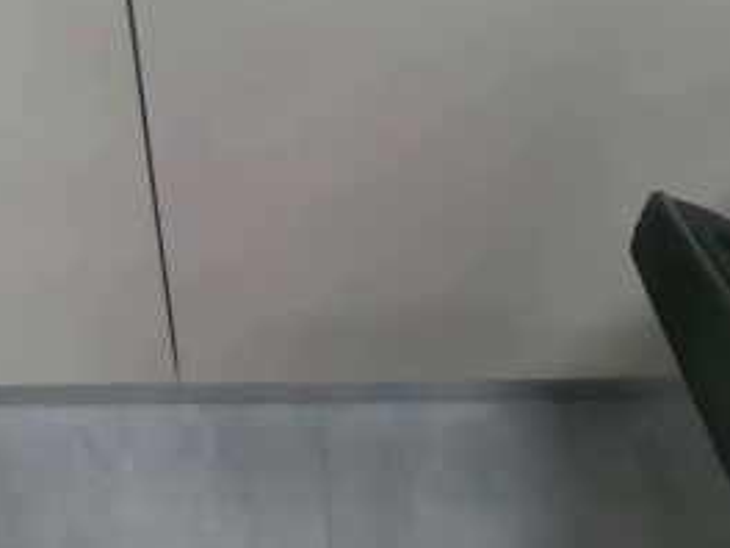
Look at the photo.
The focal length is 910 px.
Of point (352,206) and point (482,53), the one in front from the camera's view is point (482,53).
Of point (1,6) and point (609,366), the one sitting further away is point (609,366).
The extra depth of point (399,411) over point (584,62) is 14.9 in.
